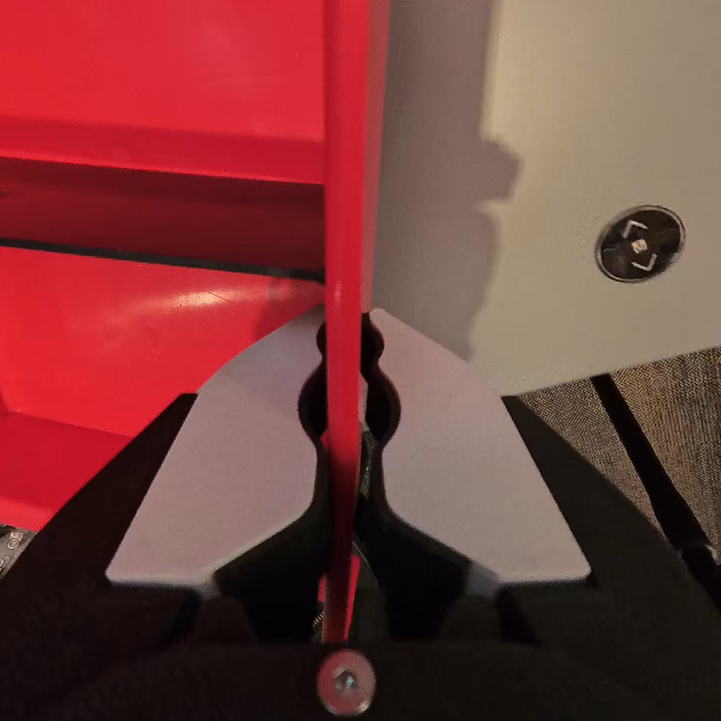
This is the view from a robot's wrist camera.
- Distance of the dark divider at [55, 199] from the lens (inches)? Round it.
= 5
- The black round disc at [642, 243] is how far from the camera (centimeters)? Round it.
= 21
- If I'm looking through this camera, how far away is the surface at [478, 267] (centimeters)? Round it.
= 23
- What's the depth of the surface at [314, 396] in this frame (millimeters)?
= 100
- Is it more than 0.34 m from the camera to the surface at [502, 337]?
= nope
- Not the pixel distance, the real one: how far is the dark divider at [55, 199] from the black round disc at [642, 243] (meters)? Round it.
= 0.22
